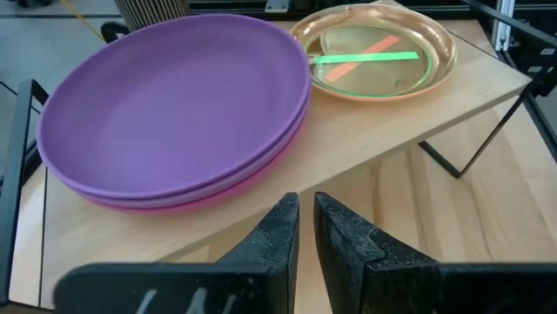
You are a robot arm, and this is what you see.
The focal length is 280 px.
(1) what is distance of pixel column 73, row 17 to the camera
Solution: 266.5 centimetres
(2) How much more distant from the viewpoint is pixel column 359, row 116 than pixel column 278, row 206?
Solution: 13.9 centimetres
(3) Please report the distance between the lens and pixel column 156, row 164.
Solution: 20.4 centimetres
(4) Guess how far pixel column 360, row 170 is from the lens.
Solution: 20.9 centimetres
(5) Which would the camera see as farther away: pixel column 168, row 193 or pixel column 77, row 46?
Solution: pixel column 77, row 46
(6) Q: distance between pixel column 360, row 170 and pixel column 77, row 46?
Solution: 292.7 centimetres
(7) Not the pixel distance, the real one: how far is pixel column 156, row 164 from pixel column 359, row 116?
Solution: 16.2 centimetres
